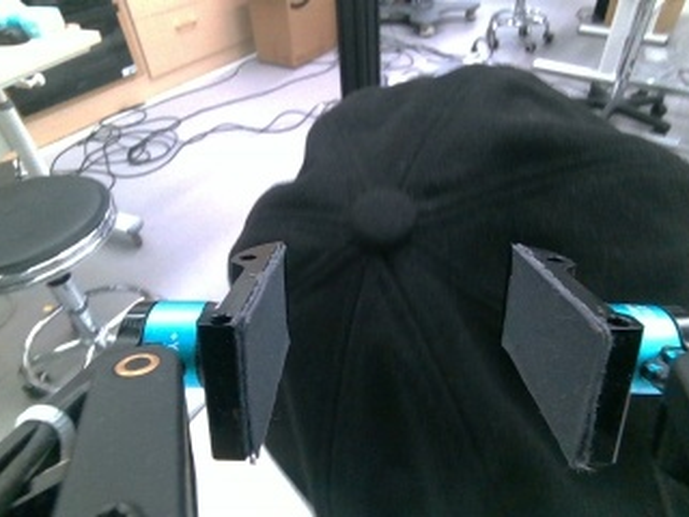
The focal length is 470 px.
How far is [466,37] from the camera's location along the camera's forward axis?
116.36 inches

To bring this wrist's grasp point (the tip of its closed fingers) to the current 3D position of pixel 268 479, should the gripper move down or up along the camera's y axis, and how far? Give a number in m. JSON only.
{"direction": "down", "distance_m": 0.453}

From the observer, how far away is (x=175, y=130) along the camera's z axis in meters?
2.161

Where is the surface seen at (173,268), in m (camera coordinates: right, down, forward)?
(-0.527, 0.030, 1.448)

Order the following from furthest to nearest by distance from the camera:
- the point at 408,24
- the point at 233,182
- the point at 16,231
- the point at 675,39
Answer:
the point at 408,24
the point at 675,39
the point at 233,182
the point at 16,231

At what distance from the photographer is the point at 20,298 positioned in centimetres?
138.0

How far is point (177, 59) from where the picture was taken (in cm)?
247.7

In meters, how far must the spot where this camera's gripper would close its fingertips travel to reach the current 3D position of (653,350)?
0.055

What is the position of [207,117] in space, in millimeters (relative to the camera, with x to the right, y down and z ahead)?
(-656, -678, 2251)

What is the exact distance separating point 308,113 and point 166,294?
1.220 metres

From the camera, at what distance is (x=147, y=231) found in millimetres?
1593

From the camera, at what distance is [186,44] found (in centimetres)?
248.3

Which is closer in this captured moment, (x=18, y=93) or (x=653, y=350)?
(x=653, y=350)

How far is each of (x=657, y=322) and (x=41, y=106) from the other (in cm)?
247.9

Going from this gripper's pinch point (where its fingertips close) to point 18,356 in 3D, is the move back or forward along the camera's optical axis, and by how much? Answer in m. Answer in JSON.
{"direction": "forward", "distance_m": 1.100}

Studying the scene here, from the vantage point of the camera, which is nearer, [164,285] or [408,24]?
[164,285]

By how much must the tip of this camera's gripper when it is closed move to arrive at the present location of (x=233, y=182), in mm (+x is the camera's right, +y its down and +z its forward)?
(-436, -301, 1686)

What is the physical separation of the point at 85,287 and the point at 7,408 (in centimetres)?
40.3

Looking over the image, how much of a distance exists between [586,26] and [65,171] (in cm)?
313.6

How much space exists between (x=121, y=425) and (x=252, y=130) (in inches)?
86.14

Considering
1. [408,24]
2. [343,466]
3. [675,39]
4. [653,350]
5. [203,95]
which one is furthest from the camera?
[408,24]

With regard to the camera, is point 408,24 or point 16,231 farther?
point 408,24

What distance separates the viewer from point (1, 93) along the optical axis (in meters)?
1.380

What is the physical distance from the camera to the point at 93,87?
2182 mm

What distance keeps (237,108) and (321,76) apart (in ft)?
1.806

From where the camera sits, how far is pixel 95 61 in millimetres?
2145

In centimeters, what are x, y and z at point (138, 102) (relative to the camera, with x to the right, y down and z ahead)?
(-104.8, -79.7, 238.9)
